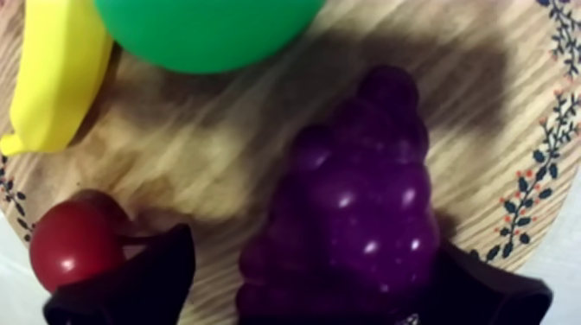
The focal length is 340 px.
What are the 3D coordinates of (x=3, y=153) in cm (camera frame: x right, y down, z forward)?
(-14.9, -0.6, 12.5)

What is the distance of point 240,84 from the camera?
0.124 meters

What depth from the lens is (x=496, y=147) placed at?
0.394ft

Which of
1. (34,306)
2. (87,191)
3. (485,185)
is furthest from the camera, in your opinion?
(34,306)

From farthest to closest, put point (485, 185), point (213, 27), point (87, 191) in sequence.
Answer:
point (87, 191)
point (485, 185)
point (213, 27)

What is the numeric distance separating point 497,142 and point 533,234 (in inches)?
2.14

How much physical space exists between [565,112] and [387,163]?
97 millimetres

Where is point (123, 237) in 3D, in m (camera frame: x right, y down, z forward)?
(-0.083, 0.036, 0.148)

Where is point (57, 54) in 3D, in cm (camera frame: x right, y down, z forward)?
(-7.9, -3.8, 8.9)

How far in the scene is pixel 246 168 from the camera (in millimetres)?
137

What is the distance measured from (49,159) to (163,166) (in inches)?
2.78

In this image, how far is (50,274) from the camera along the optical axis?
11.0cm

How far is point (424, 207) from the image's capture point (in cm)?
8.8

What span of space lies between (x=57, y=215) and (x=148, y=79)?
0.071m

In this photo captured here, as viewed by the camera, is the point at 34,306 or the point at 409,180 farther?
the point at 34,306

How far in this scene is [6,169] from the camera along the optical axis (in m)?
0.141

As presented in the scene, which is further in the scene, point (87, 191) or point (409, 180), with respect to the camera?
point (87, 191)

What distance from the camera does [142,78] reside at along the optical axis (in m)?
0.125

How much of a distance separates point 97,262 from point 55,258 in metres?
0.019

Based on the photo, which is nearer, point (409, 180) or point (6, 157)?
point (409, 180)

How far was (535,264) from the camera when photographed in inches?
5.90

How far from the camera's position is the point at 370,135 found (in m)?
0.089

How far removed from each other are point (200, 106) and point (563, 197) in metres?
0.170
